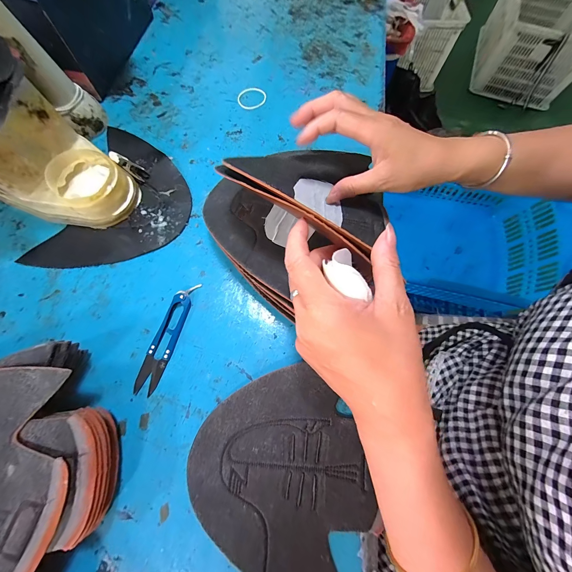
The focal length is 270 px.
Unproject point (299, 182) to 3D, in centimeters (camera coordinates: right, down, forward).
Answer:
(1.4, -11.0, 28.4)

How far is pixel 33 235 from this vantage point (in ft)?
1.036

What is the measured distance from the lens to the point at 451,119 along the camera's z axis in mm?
1573

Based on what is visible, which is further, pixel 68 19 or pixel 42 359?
pixel 68 19

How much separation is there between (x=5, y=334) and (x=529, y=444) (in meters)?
0.478

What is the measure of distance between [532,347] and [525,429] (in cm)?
6.1

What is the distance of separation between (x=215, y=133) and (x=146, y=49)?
0.734 ft

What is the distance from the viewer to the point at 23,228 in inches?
12.60

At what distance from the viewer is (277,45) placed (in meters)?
0.434

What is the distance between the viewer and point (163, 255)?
1.014 ft

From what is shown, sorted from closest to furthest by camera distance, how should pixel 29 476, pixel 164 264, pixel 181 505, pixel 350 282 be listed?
pixel 350 282 → pixel 29 476 → pixel 181 505 → pixel 164 264

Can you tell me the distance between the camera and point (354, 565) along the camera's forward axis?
22.3 centimetres

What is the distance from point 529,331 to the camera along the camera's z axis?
0.726 ft

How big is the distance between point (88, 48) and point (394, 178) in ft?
1.392

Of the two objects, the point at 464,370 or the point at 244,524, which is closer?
the point at 244,524

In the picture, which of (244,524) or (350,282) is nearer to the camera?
(350,282)

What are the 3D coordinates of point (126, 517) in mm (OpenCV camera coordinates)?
(-138, 200, 230)

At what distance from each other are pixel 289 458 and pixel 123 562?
160 mm

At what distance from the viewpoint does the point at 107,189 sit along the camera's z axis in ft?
0.950

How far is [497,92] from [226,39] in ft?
5.640

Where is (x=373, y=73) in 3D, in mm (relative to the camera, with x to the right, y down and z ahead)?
(136, -330, 413)

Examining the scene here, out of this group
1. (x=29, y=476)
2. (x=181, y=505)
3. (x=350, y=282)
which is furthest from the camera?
(x=181, y=505)

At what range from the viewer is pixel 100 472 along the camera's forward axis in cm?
21.2
